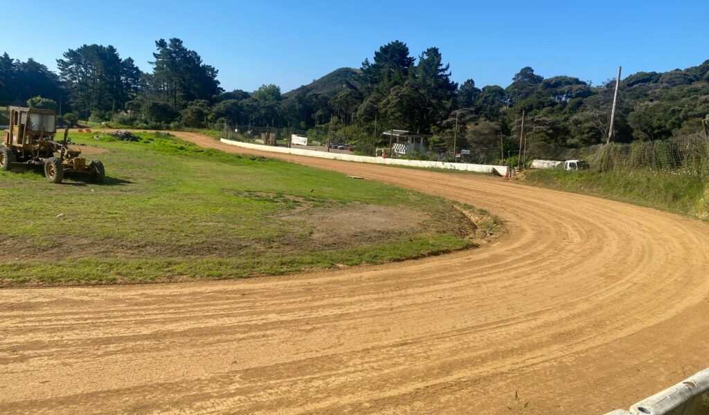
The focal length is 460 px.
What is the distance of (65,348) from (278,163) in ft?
93.7

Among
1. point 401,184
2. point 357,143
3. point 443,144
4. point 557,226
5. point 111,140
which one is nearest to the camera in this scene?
point 557,226

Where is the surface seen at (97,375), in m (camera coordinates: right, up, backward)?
(-2.40, -1.58, -4.34)

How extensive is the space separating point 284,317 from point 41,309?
3005 mm

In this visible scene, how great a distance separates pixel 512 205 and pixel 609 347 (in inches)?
592

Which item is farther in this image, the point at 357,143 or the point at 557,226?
the point at 357,143

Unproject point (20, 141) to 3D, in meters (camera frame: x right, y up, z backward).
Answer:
(-11.92, 2.36, -16.52)

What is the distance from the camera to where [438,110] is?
7394 cm

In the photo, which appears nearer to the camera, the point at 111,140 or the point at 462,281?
the point at 462,281

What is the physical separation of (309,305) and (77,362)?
2.97 metres

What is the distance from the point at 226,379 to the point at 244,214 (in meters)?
8.09

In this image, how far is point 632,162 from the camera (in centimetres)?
2503

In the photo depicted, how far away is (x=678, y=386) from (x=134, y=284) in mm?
6812

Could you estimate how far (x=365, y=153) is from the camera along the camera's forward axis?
165 ft

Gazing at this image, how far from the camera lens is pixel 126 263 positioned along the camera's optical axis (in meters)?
7.76

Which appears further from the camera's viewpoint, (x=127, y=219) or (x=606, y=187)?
(x=606, y=187)

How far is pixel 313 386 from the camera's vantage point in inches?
174

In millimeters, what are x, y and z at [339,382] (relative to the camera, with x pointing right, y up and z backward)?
(-146, -1719, -4551)

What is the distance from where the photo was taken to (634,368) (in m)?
5.29

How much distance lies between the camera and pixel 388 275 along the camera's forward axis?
8.56 metres

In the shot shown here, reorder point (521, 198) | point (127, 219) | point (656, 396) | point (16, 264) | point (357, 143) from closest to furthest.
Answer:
point (656, 396) < point (16, 264) < point (127, 219) < point (521, 198) < point (357, 143)

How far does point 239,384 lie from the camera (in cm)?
437

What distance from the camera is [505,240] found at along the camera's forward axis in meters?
13.0
